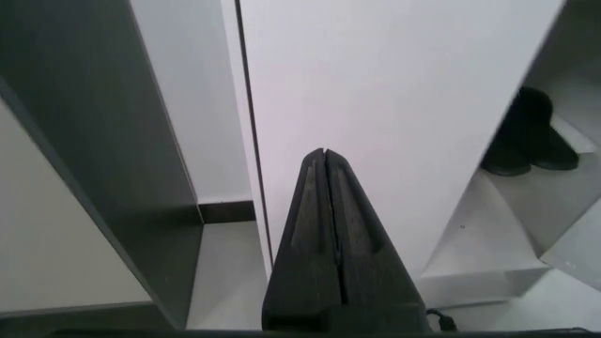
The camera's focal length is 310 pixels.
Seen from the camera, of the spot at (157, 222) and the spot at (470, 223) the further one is the spot at (470, 223).
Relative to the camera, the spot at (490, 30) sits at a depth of 24.5 centimetres.
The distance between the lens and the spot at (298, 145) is 30.1 centimetres.
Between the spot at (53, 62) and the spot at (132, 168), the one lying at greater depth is the spot at (132, 168).
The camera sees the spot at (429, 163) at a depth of 33.8 centimetres.
